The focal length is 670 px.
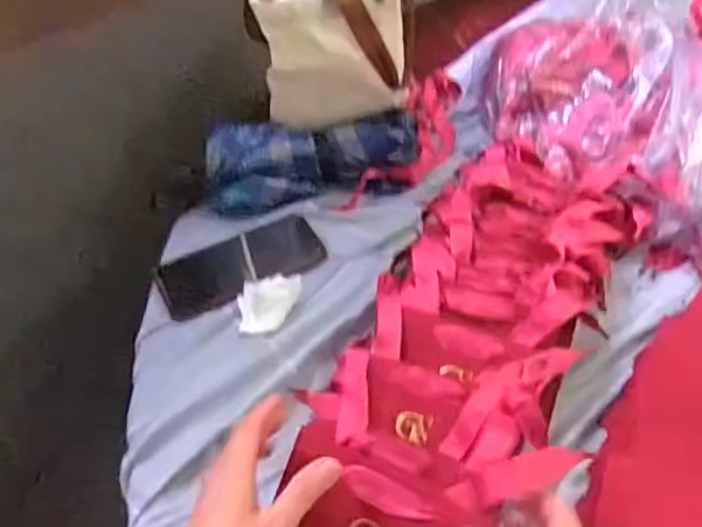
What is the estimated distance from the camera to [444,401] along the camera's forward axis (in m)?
0.528

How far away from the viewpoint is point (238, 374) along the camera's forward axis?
602mm

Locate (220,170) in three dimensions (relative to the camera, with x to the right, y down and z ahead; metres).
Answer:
(-0.137, -0.098, 0.726)

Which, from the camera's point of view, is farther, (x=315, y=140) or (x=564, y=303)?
(x=315, y=140)

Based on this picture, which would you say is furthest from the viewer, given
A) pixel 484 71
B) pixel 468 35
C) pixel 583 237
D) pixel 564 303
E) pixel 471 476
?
pixel 468 35

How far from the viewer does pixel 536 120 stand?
770mm

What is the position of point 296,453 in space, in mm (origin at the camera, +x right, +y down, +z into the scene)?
(-37, 129, 456)

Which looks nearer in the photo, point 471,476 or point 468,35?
point 471,476

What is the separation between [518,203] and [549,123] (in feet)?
0.543

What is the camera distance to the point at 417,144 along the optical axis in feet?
2.582

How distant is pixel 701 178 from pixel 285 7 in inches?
17.34

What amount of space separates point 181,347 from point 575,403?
0.357 metres

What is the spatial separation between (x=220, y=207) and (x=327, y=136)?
140mm

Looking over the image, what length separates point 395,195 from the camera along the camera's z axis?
75.6 cm

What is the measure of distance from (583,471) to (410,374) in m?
0.157

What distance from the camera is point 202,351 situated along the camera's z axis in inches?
24.61

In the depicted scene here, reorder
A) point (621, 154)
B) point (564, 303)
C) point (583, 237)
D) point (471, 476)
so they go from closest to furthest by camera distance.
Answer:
point (471, 476), point (564, 303), point (583, 237), point (621, 154)

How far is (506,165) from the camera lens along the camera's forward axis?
2.260 feet

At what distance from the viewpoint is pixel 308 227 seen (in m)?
0.723

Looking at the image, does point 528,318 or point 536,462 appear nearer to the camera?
point 536,462

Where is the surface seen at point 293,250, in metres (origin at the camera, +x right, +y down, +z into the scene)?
(-0.058, -0.013, 0.699)

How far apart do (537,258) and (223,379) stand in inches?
11.74

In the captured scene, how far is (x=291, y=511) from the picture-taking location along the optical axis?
1.243 feet
